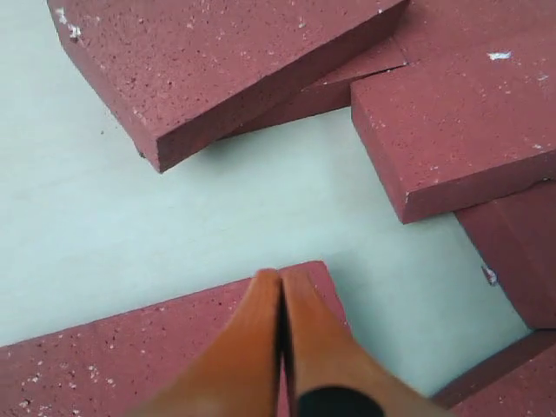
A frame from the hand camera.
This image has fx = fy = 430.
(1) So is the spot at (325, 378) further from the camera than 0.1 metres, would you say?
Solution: no
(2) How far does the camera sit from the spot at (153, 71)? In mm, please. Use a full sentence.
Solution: The spot at (153, 71) sits 253 millimetres from the camera.
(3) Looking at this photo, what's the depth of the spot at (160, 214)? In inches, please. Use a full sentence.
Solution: The spot at (160, 214) appears at a camera distance of 12.7 inches.
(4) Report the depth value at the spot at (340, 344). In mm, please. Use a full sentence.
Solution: The camera is separated from the spot at (340, 344) by 79 millimetres.
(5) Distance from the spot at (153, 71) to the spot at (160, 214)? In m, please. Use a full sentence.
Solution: The distance from the spot at (160, 214) to the spot at (153, 71) is 0.113 metres.
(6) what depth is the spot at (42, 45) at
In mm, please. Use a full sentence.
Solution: Seen from the camera, the spot at (42, 45) lies at a depth of 358 millimetres.
